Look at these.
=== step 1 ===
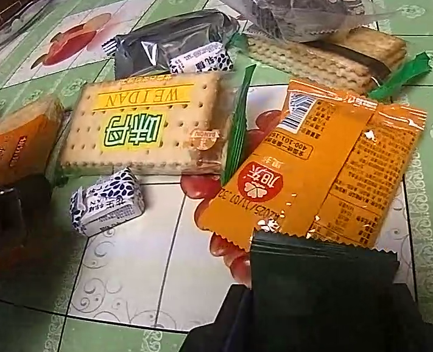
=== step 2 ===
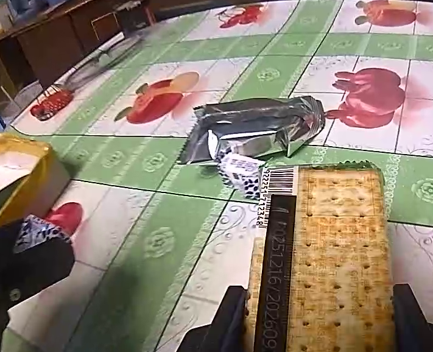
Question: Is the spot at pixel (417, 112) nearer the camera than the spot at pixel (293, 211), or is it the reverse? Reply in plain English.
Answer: I'd say the spot at pixel (293, 211).

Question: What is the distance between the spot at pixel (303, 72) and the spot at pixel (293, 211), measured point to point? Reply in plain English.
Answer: It comes to 23.7 cm.

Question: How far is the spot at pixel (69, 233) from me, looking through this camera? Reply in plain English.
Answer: Depth: 26.8 cm.

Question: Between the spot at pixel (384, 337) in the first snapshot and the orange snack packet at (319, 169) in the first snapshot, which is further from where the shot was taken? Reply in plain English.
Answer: The farther one is the orange snack packet at (319, 169) in the first snapshot.

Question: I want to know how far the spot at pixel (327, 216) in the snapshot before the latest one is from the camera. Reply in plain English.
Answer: Close to 13.1 cm.

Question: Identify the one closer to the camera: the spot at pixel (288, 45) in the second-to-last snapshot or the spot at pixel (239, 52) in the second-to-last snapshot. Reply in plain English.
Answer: It's the spot at pixel (288, 45) in the second-to-last snapshot.

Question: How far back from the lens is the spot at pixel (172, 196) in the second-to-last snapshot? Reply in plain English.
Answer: The depth is 17.0 cm.

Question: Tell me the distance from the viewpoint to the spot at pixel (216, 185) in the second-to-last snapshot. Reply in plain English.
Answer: The depth is 16.6 cm.

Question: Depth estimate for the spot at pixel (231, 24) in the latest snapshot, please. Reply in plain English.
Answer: It's 47.7 cm away.

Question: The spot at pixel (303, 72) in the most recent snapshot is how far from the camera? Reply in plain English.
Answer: Somewhere near 33.0 cm.

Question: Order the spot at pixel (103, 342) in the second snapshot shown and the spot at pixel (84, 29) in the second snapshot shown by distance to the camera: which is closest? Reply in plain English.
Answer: The spot at pixel (103, 342) in the second snapshot shown.

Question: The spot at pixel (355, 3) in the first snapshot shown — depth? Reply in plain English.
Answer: I'd estimate 17.4 cm.

